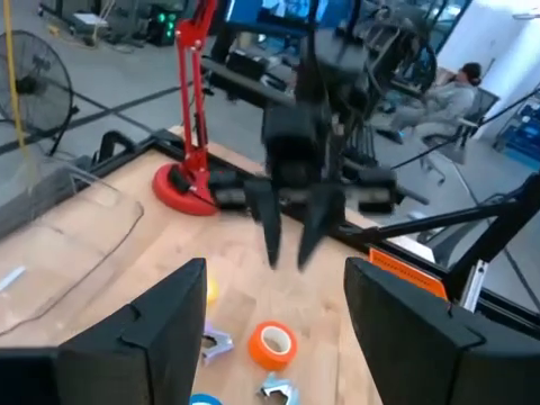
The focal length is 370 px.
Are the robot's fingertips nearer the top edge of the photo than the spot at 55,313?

yes

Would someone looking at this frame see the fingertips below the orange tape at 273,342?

no

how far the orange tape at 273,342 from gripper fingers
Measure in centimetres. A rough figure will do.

43 cm

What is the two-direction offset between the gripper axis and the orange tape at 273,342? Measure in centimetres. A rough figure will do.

right 3 cm; down 29 cm

